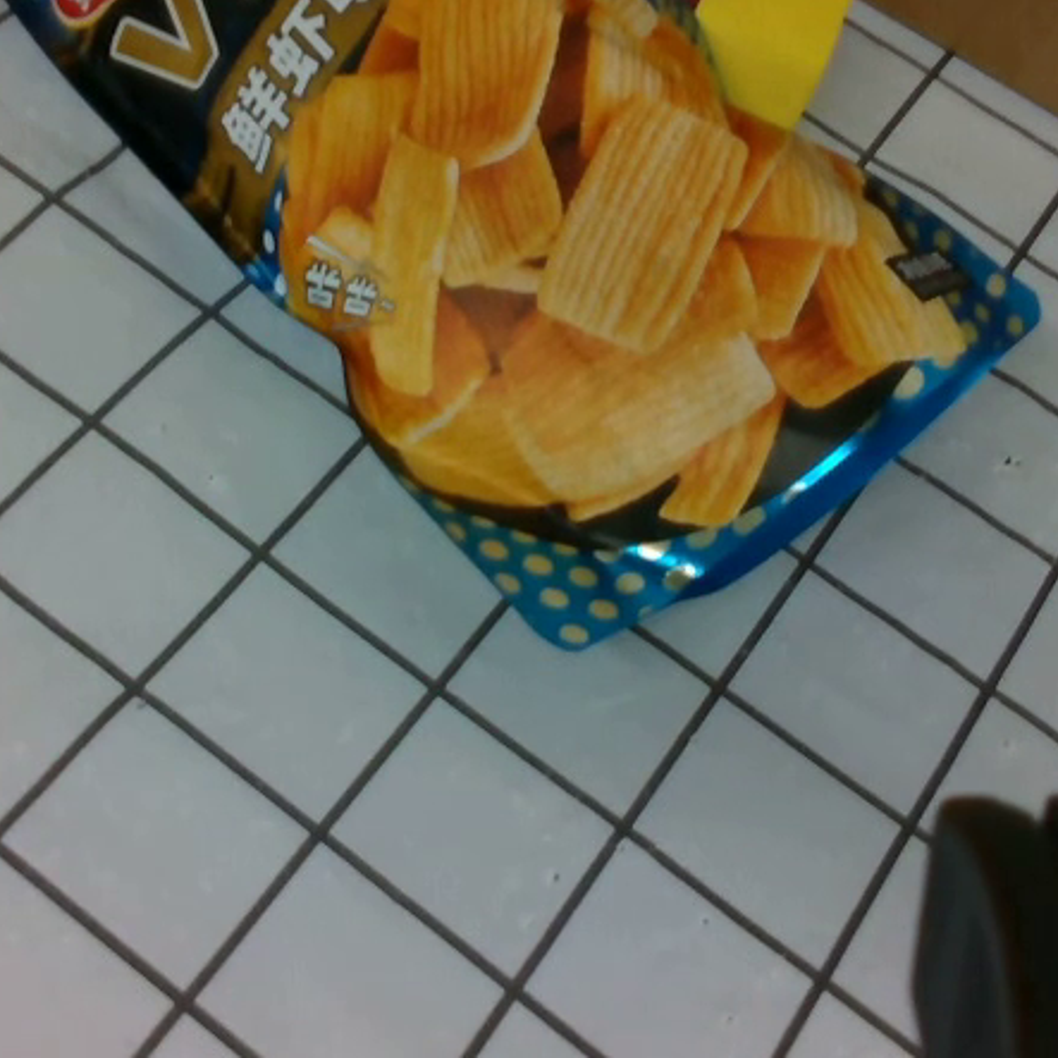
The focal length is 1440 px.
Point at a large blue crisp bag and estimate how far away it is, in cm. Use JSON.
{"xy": [638, 328], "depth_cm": 29.6}
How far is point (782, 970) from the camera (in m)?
0.287
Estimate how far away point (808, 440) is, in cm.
29.0
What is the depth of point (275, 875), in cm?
27.9
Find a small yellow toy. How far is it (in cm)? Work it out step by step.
Location: (772, 8)
Endpoints: (701, 2), (830, 59)
Size in the image = sqrt((830 - 701)^2 + (59 - 2)^2) = 141 px
Actual size ≈ 3.4 cm
Distance = focal length * actual size / size in the image = 1440 * 3.4 / 141 = 34.7 cm
